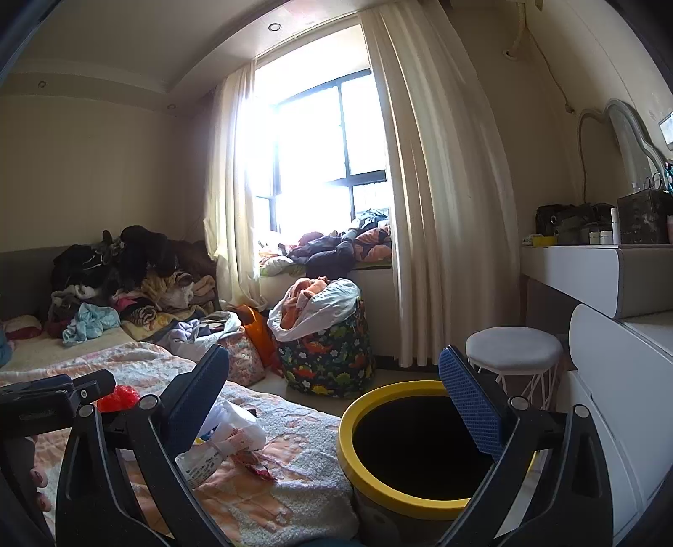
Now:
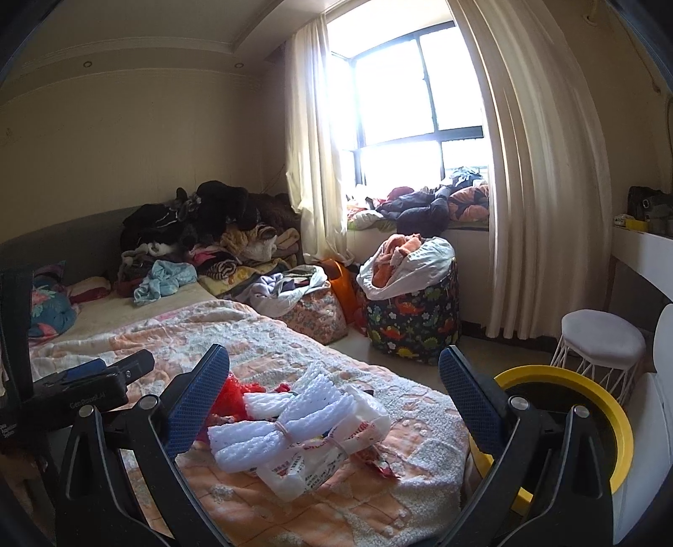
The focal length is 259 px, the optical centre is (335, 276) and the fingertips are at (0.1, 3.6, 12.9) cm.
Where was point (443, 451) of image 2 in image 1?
[321, 460]
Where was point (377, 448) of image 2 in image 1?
[257, 456]
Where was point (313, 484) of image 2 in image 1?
[194, 475]
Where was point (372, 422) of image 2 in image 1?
[242, 428]
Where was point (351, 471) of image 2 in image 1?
[235, 474]
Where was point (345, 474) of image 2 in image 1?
[229, 476]
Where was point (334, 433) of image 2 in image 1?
[212, 437]
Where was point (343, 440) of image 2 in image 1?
[218, 442]
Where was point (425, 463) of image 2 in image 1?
[303, 469]
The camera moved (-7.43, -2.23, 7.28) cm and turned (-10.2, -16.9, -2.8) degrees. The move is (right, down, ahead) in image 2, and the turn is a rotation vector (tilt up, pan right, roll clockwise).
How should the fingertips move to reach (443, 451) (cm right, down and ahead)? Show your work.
In image 1: (321, 460)
Lens distortion: too large to triangulate
Depth ~ 24.7 cm
Right of the camera ~ 13.4 cm
Down from the camera ~ 21.9 cm
Offset = (right, down, depth) - fingertips = (13.4, 21.9, 24.7) - (0.1, 3.6, 12.9) = (13.3, 18.3, 11.8) cm
If I closed now, would that point be between the fingertips? no
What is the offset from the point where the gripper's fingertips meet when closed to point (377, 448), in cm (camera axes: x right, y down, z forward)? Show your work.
In image 1: (257, 456)
Lens distortion: too large to triangulate
Depth ~ 26.0 cm
Right of the camera ~ 5.0 cm
Down from the camera ~ 20.8 cm
Offset = (right, down, depth) - fingertips = (5.0, 20.8, 26.0) - (0.1, 3.6, 12.9) = (4.9, 17.2, 13.1) cm
If I closed now, would that point be between the fingertips? no
